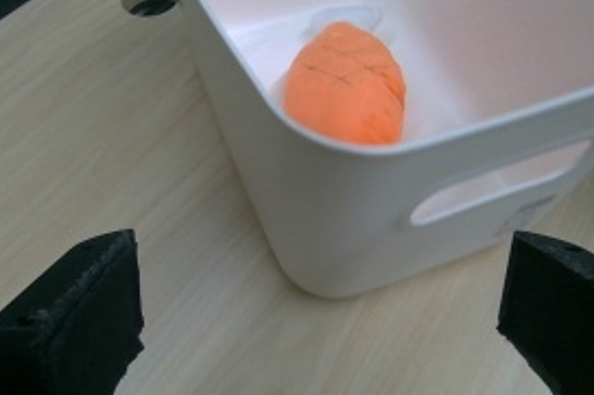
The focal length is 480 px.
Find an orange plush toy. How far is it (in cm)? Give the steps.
Pixel: (346, 84)
Opposite edges: (292, 68), (402, 96)
Span in pixels = √((402 − 292)² + (96 − 68)²) = 114 px
Real span ≈ 7.1 cm
Depth = focal length × real span ÷ span in pixels = 480 × 7.1 ÷ 114 = 29.9 cm
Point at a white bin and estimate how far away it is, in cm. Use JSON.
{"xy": [544, 51], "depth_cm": 26.7}
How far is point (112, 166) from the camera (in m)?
0.321
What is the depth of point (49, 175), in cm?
31.8
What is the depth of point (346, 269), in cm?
23.0
